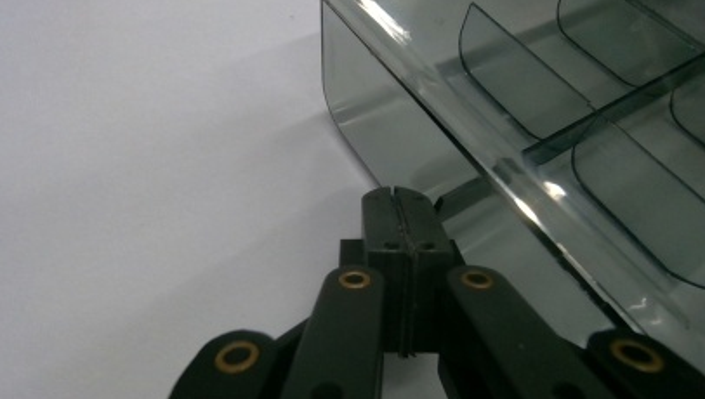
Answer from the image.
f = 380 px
Query: How far away from the viewer does the surface at (266, 82) sit?
Result: roughly 14.2 centimetres
Query: distance from camera to the surface at (188, 71)?
Result: roughly 14.1 centimetres
Query: Quick check: how far is the surface at (230, 255) from the surface at (54, 191)?
Result: roughly 5.8 centimetres
Query: What is the direct line distance between the surface at (216, 153) and the surface at (591, 183)?
Result: roughly 12.2 centimetres
Query: Relative to the surface at (52, 307), how far back does the surface at (216, 153) sit?
Result: roughly 2.8 centimetres
